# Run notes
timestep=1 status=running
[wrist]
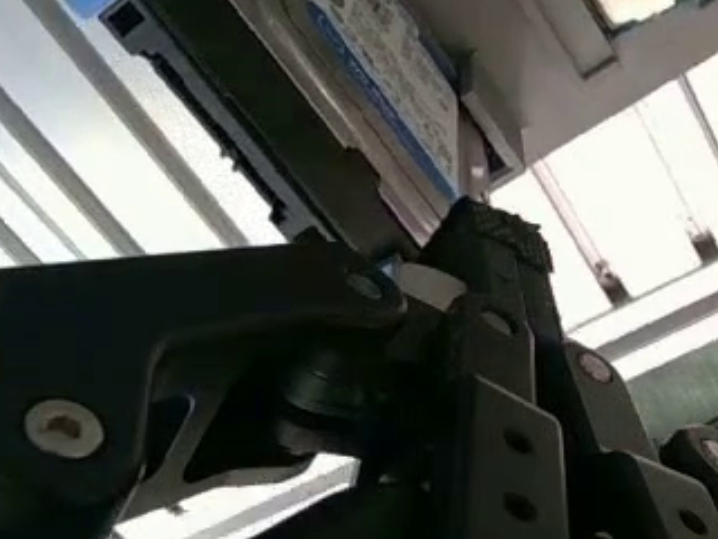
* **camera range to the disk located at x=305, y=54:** 6.9 inches
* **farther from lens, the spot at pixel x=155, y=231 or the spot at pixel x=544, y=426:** the spot at pixel x=155, y=231
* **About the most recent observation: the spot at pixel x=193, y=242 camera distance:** 14.4 inches
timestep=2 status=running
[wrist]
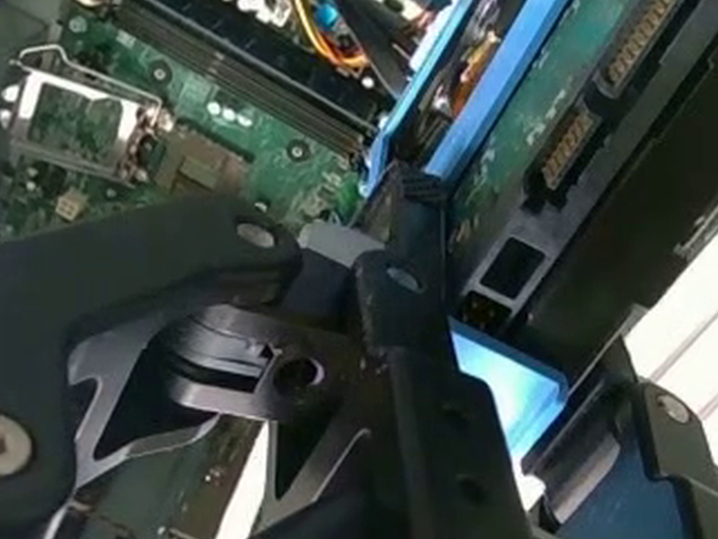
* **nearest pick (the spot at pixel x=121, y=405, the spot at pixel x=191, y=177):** the spot at pixel x=121, y=405
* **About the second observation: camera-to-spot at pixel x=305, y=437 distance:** 4.5 inches
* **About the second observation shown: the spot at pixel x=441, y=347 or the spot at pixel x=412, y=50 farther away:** the spot at pixel x=412, y=50
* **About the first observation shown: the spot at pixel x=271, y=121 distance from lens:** 6.7 inches
